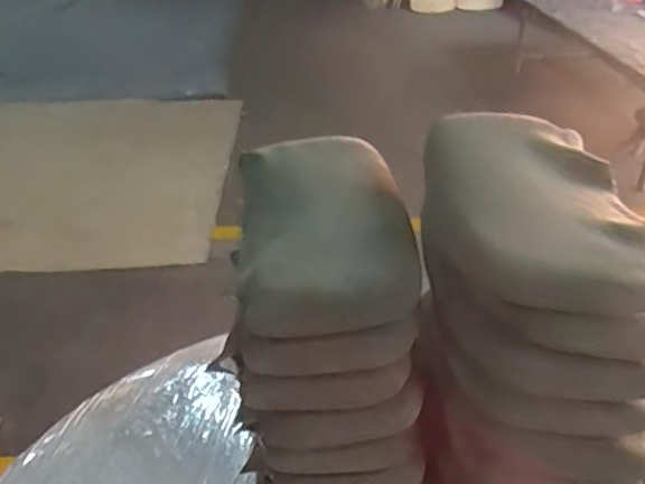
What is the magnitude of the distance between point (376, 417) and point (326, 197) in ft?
0.97

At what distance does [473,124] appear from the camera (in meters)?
0.95

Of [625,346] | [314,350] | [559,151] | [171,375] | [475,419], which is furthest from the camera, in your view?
[171,375]

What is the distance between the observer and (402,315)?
28.51 inches

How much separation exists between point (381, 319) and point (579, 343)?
0.20 metres

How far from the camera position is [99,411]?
1.05 m

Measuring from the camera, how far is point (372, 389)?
0.75 meters

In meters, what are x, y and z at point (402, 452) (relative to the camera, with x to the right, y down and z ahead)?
(0.096, 0.251, 0.792)

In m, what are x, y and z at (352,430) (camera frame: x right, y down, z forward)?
(0.034, 0.218, 0.768)

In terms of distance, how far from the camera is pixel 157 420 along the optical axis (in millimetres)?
1030

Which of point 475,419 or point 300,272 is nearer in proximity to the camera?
point 300,272

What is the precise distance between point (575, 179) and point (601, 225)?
21.2 cm

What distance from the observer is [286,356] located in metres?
0.71

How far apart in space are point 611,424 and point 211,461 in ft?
1.83

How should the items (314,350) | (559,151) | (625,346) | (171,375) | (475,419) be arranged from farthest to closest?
(171,375)
(559,151)
(475,419)
(314,350)
(625,346)

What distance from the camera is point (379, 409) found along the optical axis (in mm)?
756

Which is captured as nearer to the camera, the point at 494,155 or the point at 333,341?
the point at 333,341

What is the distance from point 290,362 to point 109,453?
0.42 m

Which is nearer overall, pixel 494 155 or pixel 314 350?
pixel 314 350

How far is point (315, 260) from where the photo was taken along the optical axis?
2.363 ft

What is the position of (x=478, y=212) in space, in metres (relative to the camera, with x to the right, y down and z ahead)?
(0.229, -0.043, 0.972)

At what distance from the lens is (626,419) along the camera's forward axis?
2.308 feet

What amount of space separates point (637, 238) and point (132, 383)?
808 millimetres
